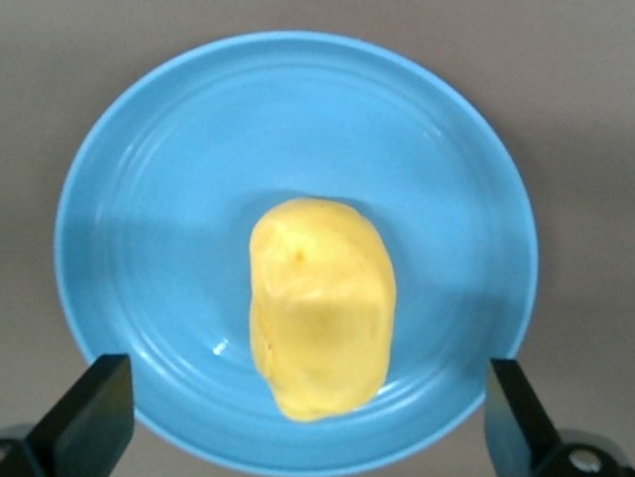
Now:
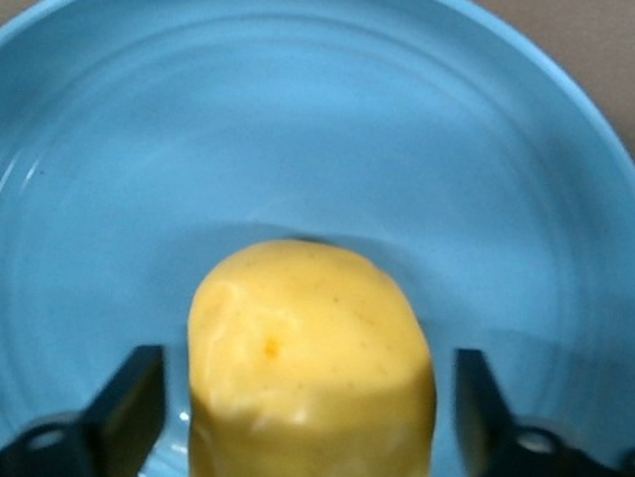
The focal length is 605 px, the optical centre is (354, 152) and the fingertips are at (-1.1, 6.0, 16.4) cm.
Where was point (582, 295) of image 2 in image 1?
[486, 232]
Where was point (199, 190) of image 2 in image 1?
[253, 168]
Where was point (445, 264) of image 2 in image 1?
[403, 213]
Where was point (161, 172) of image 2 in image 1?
[229, 157]
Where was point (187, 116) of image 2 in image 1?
[245, 123]
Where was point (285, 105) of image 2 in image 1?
[305, 117]
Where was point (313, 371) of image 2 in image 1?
[323, 268]
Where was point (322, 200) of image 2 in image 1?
[328, 174]
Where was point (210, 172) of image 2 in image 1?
[260, 157]
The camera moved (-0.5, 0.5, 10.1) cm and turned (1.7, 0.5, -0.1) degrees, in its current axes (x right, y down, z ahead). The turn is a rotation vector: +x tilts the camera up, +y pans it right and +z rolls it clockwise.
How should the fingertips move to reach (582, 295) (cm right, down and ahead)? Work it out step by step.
Match in image 1: (486, 232)
Lens distortion: small
With the camera's turn undone = (486, 232) rotated by (-1.7, -0.5, 0.1) degrees = (481, 250)
Parallax in x = 481 − 582 = -101 px
Pixels from centre = 481 − 354 = 127 px
Depth = (focal length × move right − pixels from centre × move ahead) / parallax = (605 × (-0.5) − 127 × 10.1) / (-101) = (-302.5 − 1282.7) / (-101) = -1585.2 / (-101) = 15.7 cm
Right of the camera = (x − centre x) × depth / focal length = (582 − 354) × 15.7 / 605 = 5.9 cm
Down from the camera = (y − centre y) × depth / focal length = (295 − 152) × 15.7 / 605 = 3.7 cm
Offset = (right, down, depth) − fingertips = (5.9, 3.7, 15.7) − (-1.1, 6.0, 16.4) = (7.0, -2.3, -0.7) cm
Is that point where the fingertips would close? no
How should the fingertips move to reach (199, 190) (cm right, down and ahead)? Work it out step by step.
Match in image 1: (253, 168)
Lens distortion: small
With the camera's turn undone = (253, 168) rotated by (-1.7, -0.5, 0.1) degrees = (247, 186)
Parallax in x = 247 − 199 = 48 px
Pixels from centre = 247 − 354 = -107 px
Depth = (focal length × move right − pixels from centre × move ahead) / parallax = (605 × (-0.5) − (-107) × 10.1) / 48 = (-302.5 − (-1080.7)) / 48 = 778.2 / 48 = 16.2 cm
Right of the camera = (x − centre x) × depth / focal length = (199 − 354) × 16.2 / 605 = -4.2 cm
Down from the camera = (y − centre y) × depth / focal length = (190 − 152) × 16.2 / 605 = 1.0 cm
Offset = (right, down, depth) − fingertips = (-4.2, 1.0, 16.2) − (-1.1, 6.0, 16.4) = (-3.1, -5.0, -0.2) cm
Is that point where the fingertips would close? no
